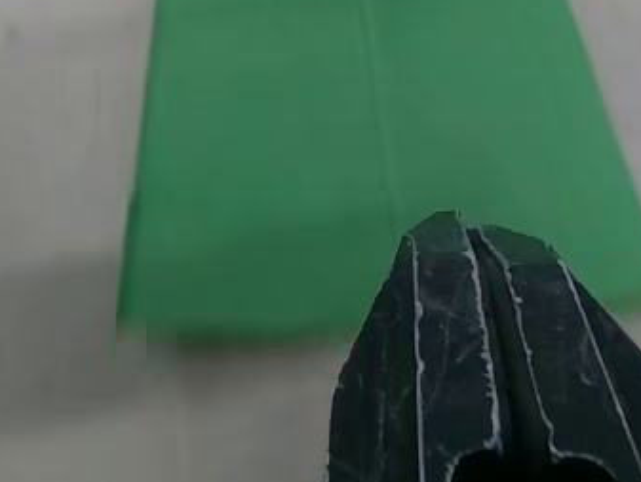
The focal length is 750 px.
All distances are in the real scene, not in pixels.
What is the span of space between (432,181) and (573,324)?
0.045 m

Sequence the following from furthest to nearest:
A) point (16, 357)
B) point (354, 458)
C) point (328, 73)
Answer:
1. point (328, 73)
2. point (16, 357)
3. point (354, 458)

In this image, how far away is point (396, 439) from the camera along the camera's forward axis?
0.062 meters

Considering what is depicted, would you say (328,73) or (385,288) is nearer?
(385,288)

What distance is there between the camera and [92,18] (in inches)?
5.00

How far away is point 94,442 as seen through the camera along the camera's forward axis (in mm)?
94

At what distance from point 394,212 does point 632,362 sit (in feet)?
0.155

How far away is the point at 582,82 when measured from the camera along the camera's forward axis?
0.382ft

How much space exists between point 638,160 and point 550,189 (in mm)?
16

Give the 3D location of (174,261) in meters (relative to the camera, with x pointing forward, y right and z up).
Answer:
(0.105, -0.019, -0.003)

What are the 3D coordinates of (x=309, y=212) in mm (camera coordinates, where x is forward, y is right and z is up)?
(108, -1, 4)

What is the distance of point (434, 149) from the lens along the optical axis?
11.2 centimetres

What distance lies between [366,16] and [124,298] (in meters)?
0.062

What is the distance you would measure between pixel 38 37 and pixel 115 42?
0.012 metres

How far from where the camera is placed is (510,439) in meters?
0.061

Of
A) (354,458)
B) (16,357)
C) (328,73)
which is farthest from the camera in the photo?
(328,73)

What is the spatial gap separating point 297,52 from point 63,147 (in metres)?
0.039

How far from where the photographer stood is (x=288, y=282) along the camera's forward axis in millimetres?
102

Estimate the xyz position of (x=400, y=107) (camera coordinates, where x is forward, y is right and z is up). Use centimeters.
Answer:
(11.7, 1.3, 2.1)

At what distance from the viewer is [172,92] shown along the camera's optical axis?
0.397 feet

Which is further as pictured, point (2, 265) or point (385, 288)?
point (2, 265)

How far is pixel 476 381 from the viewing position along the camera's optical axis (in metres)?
0.064

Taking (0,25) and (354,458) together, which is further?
(0,25)
